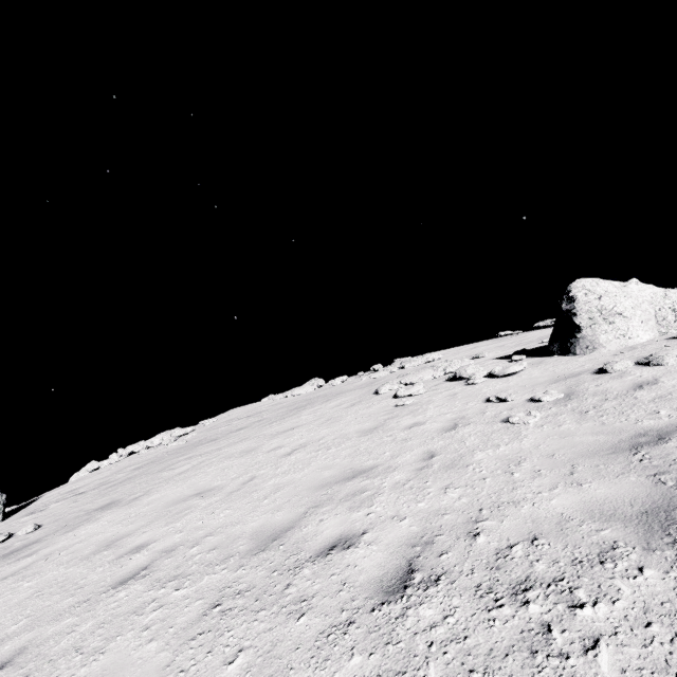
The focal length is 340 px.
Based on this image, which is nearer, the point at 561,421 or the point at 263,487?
the point at 561,421

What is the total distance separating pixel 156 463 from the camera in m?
14.1

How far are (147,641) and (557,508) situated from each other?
13.8ft

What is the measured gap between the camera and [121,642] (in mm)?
3424

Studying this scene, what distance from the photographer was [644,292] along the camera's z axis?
963 cm

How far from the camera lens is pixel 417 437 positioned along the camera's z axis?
6.91 m

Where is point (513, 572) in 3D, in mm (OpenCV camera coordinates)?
(1378, 1844, 2664)

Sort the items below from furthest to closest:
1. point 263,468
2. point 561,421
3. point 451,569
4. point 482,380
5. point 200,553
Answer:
point 482,380
point 263,468
point 561,421
point 200,553
point 451,569

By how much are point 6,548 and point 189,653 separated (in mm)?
9859

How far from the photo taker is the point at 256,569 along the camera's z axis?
13.0 ft

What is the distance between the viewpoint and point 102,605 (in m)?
4.30

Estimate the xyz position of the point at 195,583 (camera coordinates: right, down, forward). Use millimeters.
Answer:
(-1732, 2959, 4090)

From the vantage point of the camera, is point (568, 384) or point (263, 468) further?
point (263, 468)

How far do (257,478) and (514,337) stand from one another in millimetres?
18914

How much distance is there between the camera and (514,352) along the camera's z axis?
13.0 meters

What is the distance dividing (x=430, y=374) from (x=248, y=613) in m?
10.7

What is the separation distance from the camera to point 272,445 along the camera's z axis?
9.98 meters

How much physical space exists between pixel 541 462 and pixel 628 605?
7.65ft

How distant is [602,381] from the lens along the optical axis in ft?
22.1

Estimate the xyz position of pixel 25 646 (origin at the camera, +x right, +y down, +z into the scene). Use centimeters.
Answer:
(-365, 360, 395)

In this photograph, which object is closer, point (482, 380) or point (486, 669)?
point (486, 669)

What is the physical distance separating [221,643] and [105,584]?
3166 millimetres

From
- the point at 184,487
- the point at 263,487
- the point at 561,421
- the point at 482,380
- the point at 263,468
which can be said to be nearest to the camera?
the point at 561,421
